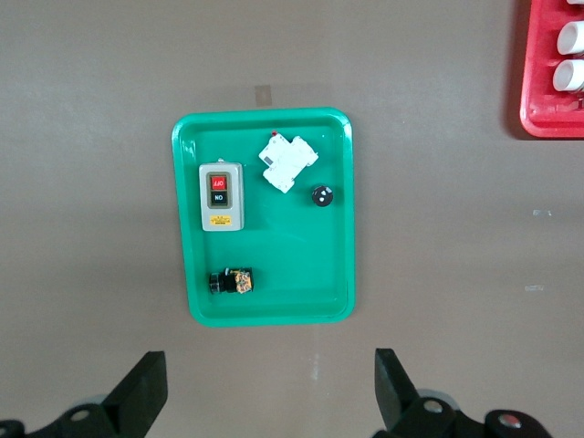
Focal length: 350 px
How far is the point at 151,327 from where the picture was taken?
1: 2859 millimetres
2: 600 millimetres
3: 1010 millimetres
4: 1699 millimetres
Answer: 2
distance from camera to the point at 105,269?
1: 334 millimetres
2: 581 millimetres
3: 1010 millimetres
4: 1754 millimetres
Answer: 2
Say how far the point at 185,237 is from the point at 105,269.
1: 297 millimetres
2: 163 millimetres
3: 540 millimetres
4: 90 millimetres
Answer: 2
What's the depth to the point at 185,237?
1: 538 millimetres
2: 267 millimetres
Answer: 1
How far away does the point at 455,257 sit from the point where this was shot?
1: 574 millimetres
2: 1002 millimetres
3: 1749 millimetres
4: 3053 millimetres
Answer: 1
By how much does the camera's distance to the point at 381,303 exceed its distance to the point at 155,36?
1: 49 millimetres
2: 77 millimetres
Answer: 2
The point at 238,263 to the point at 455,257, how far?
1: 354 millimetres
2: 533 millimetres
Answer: 1
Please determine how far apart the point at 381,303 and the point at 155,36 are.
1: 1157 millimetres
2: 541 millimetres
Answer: 2
